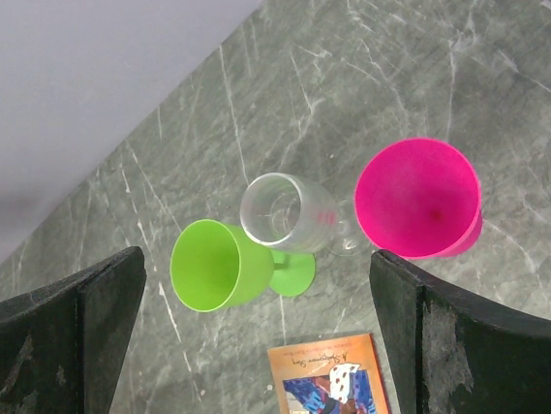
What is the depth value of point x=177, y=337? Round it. 22 inches
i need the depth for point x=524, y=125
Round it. 15 inches
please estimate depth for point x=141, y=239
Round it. 25 inches
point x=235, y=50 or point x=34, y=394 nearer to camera Point x=34, y=394
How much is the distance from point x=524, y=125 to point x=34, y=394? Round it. 17 inches
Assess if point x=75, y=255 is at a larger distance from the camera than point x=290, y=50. Yes
